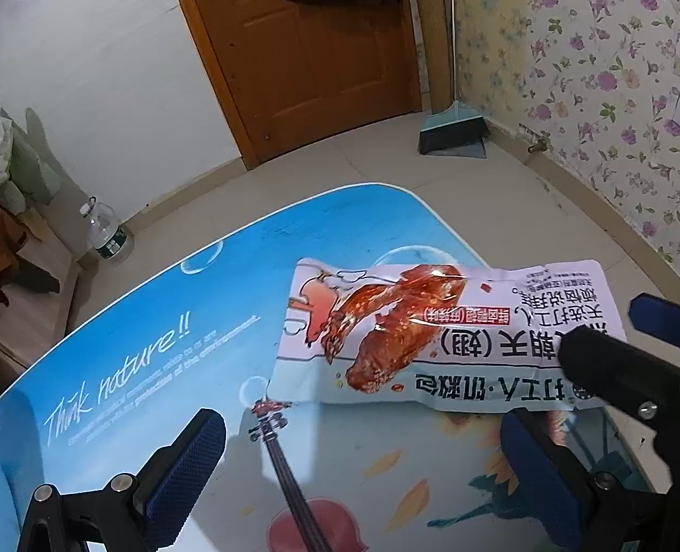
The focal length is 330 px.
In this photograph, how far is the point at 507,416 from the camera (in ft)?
0.31

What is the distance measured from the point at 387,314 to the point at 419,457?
59 mm

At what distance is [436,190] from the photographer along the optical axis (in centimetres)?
105.4

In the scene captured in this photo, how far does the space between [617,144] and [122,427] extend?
3.742 ft

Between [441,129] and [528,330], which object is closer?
[528,330]

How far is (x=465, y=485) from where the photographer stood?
0.09 m

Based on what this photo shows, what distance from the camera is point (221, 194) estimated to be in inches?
52.89

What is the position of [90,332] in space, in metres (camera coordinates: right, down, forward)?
(-0.191, 0.035, 0.194)

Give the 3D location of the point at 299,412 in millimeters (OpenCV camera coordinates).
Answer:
(-17, 55, 125)

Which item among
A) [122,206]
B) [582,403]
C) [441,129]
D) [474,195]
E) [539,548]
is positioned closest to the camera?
[539,548]

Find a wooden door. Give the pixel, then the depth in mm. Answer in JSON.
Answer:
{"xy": [305, 56], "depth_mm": 1134}

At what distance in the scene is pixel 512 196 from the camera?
967mm

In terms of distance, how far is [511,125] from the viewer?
1.06 meters

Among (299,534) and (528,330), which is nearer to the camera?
(299,534)

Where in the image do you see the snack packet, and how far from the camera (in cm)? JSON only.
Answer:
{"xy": [417, 339], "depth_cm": 12.4}

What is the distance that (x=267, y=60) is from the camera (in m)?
1.10

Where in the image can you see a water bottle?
(104, 232)

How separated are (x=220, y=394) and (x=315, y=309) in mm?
60

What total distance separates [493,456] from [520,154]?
127.5 centimetres

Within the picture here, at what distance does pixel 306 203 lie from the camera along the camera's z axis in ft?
0.72
